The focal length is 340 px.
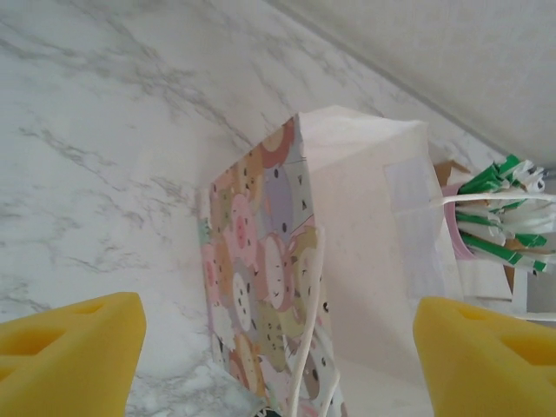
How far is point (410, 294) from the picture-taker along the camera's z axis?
11.04 inches

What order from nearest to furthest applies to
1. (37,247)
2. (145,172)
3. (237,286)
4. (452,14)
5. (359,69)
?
(237,286) < (37,247) < (145,172) < (452,14) < (359,69)

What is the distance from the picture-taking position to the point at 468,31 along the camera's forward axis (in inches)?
20.74

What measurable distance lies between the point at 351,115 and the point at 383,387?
0.737 ft

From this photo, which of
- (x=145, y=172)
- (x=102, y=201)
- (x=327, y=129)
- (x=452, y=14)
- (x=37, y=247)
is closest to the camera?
(x=327, y=129)

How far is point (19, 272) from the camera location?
338 mm

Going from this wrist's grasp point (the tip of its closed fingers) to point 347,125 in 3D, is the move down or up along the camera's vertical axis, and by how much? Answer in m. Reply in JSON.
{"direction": "up", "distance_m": 0.087}

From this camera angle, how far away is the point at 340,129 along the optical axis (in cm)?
24.2

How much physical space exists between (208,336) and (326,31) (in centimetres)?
51.7

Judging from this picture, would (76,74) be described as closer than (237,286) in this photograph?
No

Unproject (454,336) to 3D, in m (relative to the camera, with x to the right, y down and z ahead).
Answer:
(0.040, 0.029, 0.075)

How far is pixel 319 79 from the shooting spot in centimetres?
55.6

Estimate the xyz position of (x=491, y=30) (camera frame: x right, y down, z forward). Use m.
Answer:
(0.331, -0.272, 0.516)

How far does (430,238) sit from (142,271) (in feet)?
1.011

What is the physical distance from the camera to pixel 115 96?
0.404m

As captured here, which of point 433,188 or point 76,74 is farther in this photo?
point 76,74

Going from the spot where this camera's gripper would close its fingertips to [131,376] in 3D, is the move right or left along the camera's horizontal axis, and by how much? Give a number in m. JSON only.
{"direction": "left", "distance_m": 0.040}

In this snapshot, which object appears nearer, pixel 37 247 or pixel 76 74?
pixel 37 247

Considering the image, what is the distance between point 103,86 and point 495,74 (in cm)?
63.4

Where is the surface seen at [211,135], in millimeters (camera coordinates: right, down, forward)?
(-87, -96, 454)

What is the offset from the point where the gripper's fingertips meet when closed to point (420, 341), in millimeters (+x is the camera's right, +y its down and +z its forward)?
(38, 7, -3)

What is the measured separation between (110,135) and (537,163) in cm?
96.7

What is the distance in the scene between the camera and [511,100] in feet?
2.132

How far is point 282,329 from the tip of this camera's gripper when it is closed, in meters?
0.148

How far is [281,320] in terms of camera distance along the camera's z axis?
0.764ft

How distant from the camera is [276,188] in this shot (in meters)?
0.227

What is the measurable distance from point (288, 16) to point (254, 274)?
456mm
